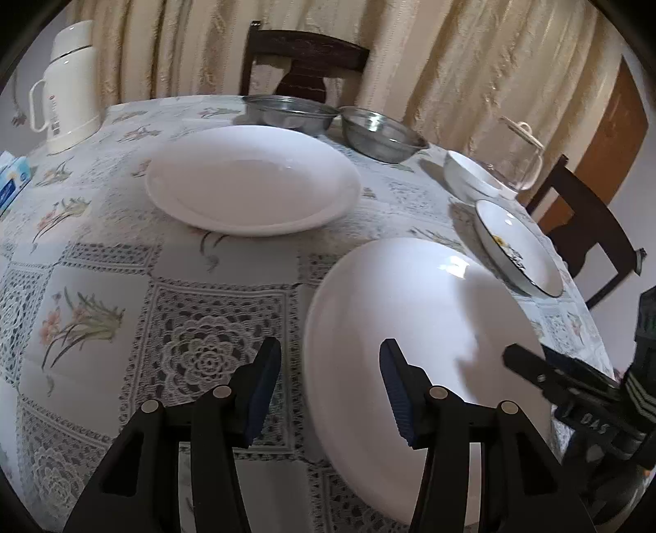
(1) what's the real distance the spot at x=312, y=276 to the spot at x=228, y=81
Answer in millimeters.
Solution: Looks like 774 millimeters.
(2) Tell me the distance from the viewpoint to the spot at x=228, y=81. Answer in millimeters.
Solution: Roughly 555 millimeters.
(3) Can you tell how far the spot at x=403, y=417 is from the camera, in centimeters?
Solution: 7.7 centimeters from the camera.
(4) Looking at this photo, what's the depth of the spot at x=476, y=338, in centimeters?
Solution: Somewhere near 17.6 centimeters.
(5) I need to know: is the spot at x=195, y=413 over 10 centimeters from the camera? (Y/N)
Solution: N
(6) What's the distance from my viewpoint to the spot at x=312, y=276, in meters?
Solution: The camera is 0.174 meters from the spot at x=312, y=276.
